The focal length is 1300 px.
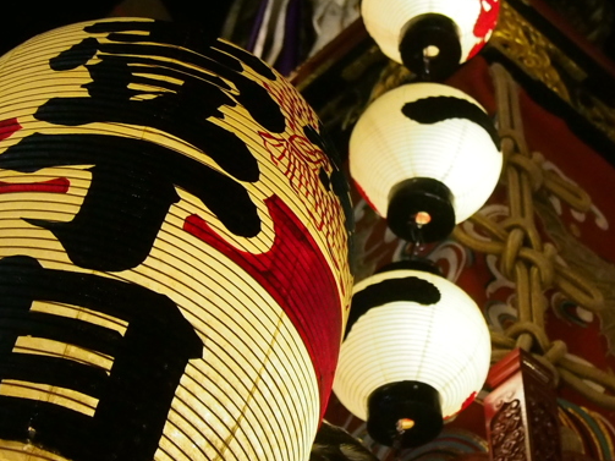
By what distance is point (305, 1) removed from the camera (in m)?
6.35

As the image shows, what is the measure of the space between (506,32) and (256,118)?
3.20 m

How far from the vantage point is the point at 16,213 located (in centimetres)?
170

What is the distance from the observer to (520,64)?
499 centimetres

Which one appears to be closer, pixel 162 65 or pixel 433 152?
pixel 162 65

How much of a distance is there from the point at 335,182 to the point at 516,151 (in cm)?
237

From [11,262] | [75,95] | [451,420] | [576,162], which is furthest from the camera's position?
[576,162]

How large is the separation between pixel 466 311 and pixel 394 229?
0.47 m

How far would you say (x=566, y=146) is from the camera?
5.01 meters

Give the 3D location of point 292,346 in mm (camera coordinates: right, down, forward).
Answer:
(-20, 158, 1789)

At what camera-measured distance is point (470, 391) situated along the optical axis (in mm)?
3145

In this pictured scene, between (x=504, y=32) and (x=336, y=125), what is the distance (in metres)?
0.75

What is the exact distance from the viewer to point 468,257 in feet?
13.4

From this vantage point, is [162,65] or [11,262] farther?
[162,65]

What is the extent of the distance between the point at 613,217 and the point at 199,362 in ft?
11.4

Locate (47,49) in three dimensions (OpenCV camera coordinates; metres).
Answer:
(-0.41, -0.29, 2.09)

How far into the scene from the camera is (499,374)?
346 cm

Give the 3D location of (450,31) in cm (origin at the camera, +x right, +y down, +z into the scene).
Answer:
(44, -61, 398)

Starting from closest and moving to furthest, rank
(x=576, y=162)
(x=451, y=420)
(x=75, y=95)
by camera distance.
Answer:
(x=75, y=95) < (x=451, y=420) < (x=576, y=162)

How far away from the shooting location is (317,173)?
205cm

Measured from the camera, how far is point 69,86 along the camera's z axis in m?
1.95

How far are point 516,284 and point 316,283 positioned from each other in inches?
82.4

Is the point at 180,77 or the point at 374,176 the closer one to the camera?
the point at 180,77
